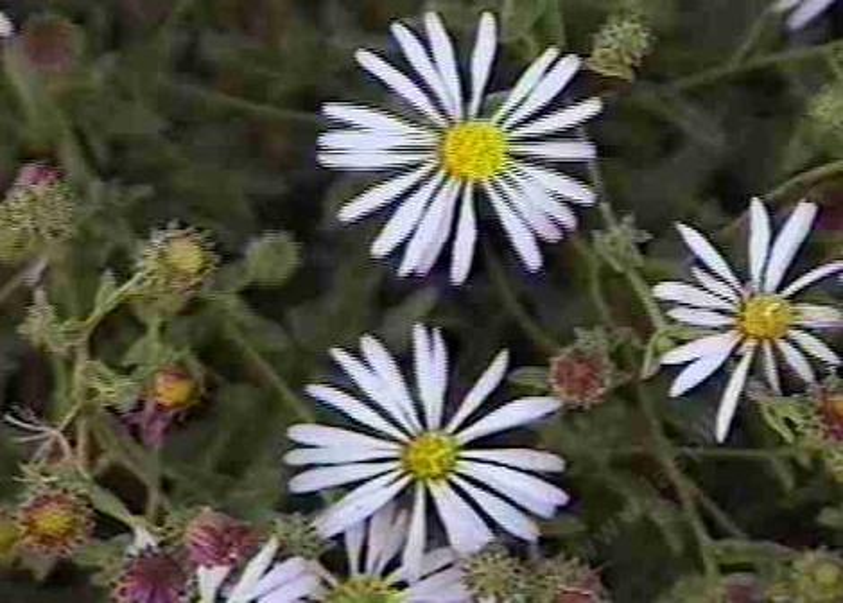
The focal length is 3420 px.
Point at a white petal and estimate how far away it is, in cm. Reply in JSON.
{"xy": [517, 487], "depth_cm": 35.6}
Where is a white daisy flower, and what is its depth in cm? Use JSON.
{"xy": [463, 149], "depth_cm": 37.0}
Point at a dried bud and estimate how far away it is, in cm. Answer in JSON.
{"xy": [54, 521], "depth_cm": 34.1}
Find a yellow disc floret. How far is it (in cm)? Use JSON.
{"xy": [474, 151], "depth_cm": 36.9}
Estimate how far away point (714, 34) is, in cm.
38.9
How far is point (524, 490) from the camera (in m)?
0.355
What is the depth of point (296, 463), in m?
0.351
